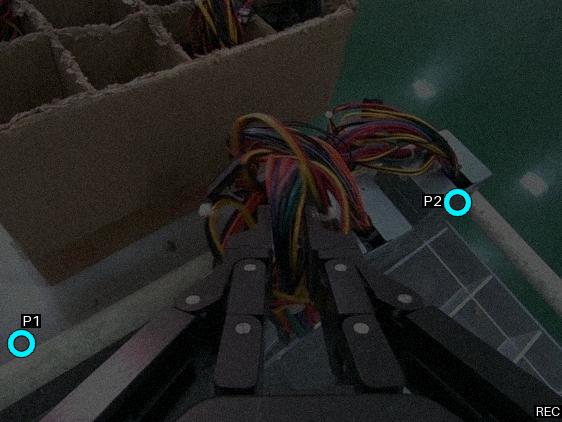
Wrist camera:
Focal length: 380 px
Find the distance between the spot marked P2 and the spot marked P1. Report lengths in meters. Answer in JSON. {"result_m": 0.481}
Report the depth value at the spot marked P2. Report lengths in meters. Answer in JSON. {"result_m": 0.394}
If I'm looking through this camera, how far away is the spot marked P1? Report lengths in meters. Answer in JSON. {"result_m": 0.395}
